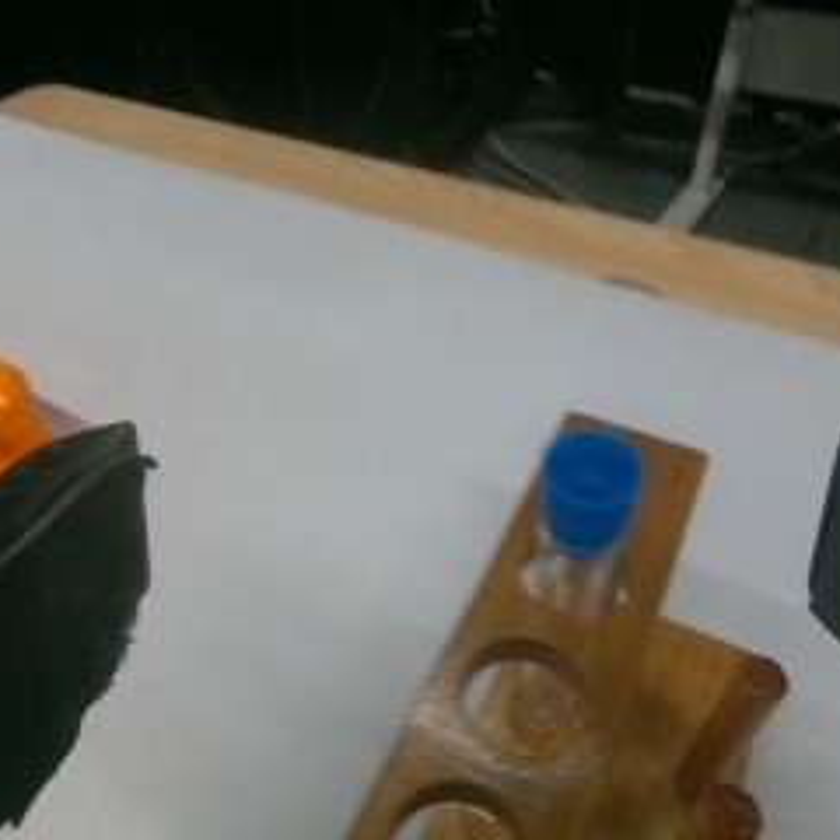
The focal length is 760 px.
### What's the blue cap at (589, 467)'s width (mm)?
14 millimeters

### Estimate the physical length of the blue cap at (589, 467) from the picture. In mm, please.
21 millimeters

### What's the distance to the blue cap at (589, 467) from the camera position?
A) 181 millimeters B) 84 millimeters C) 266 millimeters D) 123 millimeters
D) 123 millimeters

